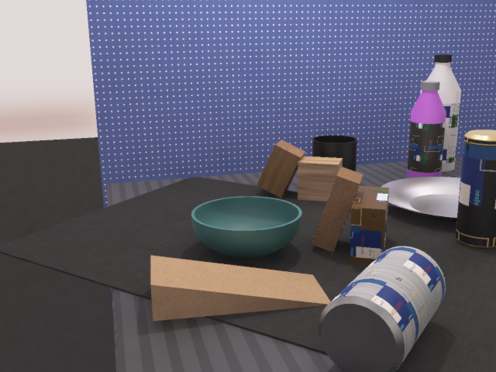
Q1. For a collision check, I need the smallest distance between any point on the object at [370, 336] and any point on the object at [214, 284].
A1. 0.039 metres.

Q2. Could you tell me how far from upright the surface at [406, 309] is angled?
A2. 38°.

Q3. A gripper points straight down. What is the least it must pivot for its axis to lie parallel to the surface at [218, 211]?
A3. 13°.

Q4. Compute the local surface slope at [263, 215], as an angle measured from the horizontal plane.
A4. 62°.

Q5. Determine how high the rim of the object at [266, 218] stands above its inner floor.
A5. 0.045 metres.

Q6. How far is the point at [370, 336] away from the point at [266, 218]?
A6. 0.321 metres.

